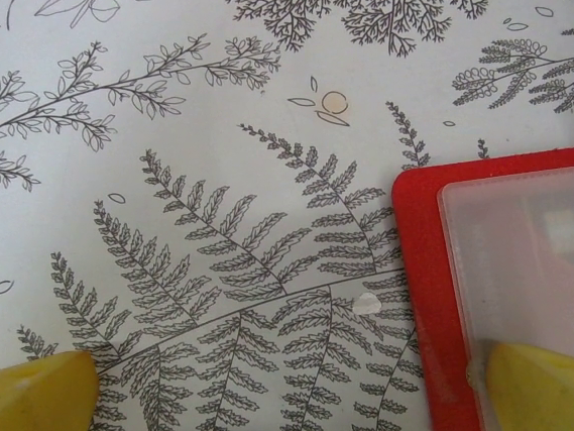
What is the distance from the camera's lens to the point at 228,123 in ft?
0.377

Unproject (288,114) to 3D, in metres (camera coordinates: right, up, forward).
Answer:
(0.000, 0.029, 0.115)

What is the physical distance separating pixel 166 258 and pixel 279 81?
61 mm

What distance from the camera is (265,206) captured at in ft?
0.359

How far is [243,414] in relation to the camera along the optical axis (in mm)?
98

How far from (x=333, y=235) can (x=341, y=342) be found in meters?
0.028

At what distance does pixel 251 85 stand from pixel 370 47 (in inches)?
1.49

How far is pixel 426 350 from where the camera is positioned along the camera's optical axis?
0.098m

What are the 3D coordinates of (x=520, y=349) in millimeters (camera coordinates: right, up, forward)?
(51, -29, 84)

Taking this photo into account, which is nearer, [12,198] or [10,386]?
[10,386]

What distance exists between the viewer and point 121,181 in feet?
0.365

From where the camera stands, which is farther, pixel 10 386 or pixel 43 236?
pixel 43 236

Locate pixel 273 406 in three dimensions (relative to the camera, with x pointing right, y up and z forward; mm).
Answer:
(-3, -48, 98)

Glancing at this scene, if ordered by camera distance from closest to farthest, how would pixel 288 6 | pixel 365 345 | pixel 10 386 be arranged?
pixel 10 386
pixel 365 345
pixel 288 6

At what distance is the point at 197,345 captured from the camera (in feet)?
0.333

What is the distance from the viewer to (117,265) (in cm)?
10.6

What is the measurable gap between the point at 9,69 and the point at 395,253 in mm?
128

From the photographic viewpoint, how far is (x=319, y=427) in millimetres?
97

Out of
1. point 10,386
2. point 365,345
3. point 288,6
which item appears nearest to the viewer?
point 10,386

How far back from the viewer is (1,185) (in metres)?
0.111

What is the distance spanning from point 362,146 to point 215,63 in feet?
0.168
